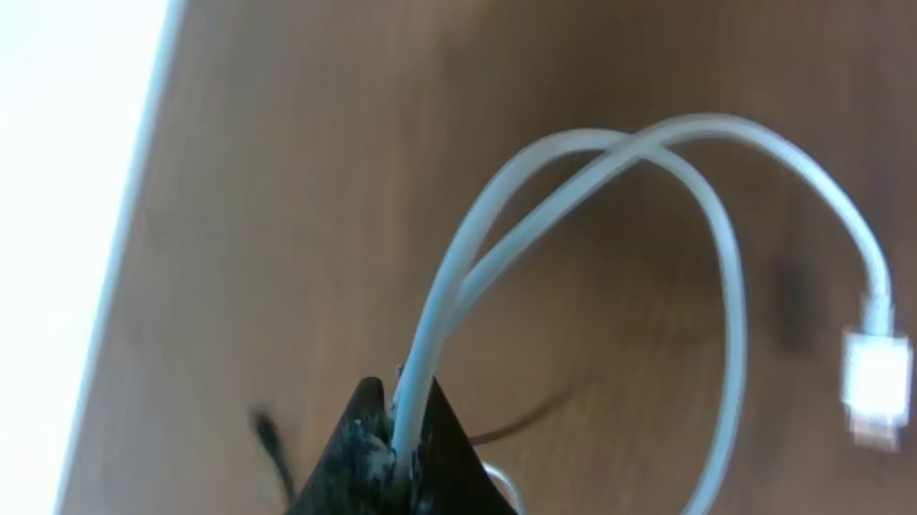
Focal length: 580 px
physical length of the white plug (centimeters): 2.7
